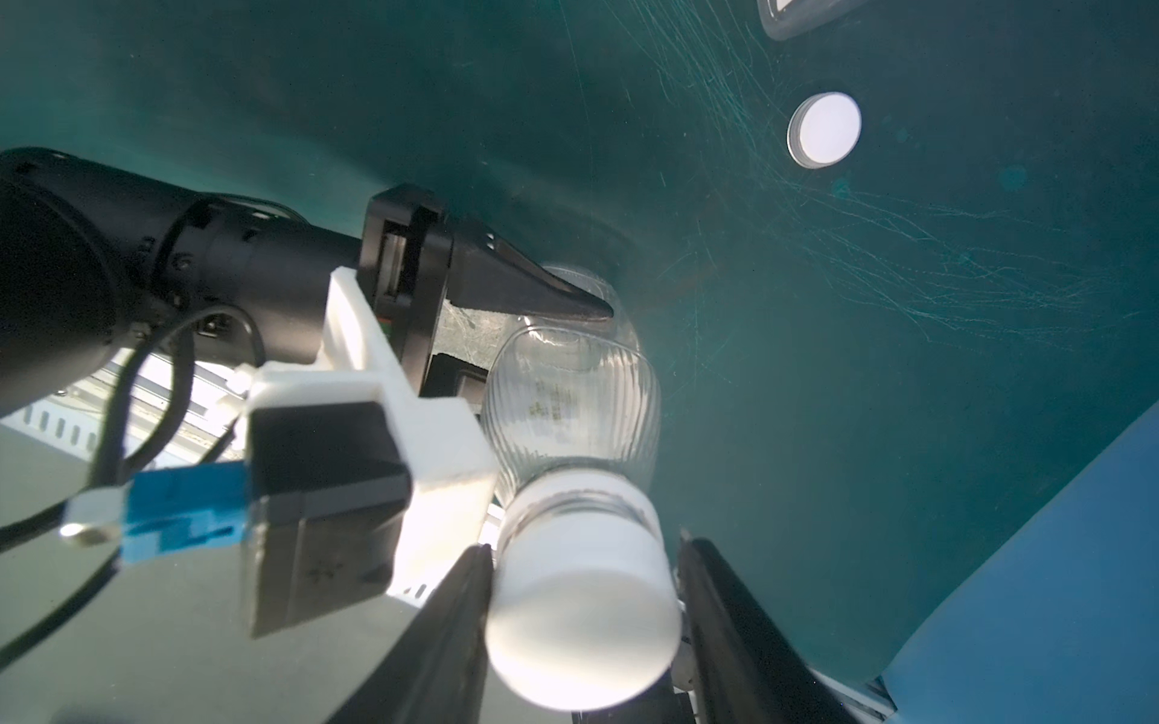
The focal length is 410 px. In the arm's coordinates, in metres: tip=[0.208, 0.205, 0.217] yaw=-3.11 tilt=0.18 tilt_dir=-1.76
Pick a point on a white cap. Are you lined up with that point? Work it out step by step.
White cap: at (582, 601)
Going straight down, the gripper lands at: (578, 324)
Error right in the image: about -0.005 m
Error up in the image: about 0.008 m, ignoring height (the point only appears below the landing spot because of the viewpoint)
Image right, in the arm's axes = (cos(yaw), sin(yaw)) = (cos(-3.11), sin(-3.11)) = (-1.000, -0.032)
Image up, in the arm's axes = (-sin(yaw), cos(yaw)) = (0.032, -1.000)
Move = error right * image right + error up * image up = -0.005 * (-1.000, -0.032) + 0.008 * (0.032, -1.000) = (0.005, -0.008) m
New position = tip + move = (0.208, 0.205) + (0.005, -0.008) = (0.213, 0.197) m
Distance to move = sqrt(0.005^2 + (-0.008)^2) = 0.009 m
Lined up (within 0.02 m)? 0.009 < 0.02, so yes
